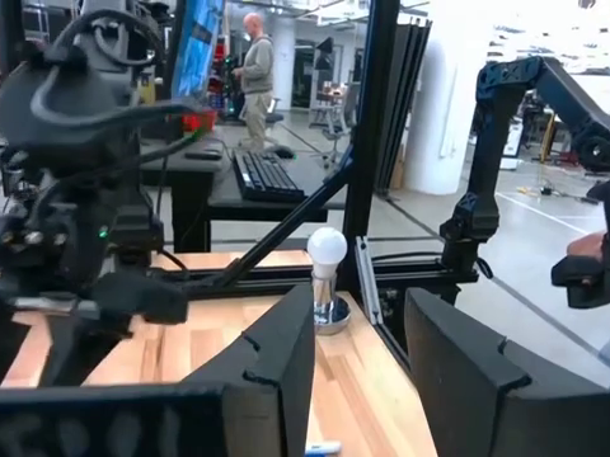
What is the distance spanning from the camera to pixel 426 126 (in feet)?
13.455

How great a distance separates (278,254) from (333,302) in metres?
0.219

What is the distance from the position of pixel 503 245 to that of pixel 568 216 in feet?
4.899

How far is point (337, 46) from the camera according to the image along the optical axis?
4632 millimetres

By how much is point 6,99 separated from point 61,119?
35 mm

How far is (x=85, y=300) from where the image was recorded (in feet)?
0.880

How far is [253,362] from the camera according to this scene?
0.066m

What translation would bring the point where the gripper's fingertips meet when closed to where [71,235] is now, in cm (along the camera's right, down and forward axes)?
(-16.6, -1.6, 16.3)

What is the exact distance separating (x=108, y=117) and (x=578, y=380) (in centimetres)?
26.1

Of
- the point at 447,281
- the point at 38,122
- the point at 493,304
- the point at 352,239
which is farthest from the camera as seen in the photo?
the point at 493,304

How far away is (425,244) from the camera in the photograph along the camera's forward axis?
3.086 metres

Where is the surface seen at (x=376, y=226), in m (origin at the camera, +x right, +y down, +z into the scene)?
(0.581, -0.015, 3.290)

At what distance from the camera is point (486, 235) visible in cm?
76.1

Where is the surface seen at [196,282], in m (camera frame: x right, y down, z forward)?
(-0.177, 0.089, 0.685)

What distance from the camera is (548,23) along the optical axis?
449.8 centimetres

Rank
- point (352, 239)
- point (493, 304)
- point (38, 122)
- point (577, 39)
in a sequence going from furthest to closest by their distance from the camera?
point (577, 39) > point (493, 304) > point (352, 239) > point (38, 122)

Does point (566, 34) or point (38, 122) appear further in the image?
point (566, 34)

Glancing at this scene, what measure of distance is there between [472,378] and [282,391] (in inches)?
1.25

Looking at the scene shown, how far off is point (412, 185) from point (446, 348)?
438.8 cm

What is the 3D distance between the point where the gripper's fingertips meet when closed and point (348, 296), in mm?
620

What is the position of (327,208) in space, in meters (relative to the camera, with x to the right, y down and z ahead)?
(0.043, -0.037, 0.780)

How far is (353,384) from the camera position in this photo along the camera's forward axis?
1.704 feet

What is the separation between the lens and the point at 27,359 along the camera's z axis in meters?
0.519

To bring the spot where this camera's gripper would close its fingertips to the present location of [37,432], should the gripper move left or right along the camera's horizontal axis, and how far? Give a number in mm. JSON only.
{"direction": "left", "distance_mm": 40}

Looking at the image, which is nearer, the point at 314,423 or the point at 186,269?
the point at 314,423

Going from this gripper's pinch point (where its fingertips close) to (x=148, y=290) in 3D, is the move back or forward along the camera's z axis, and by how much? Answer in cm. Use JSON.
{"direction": "forward", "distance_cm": 15.6}
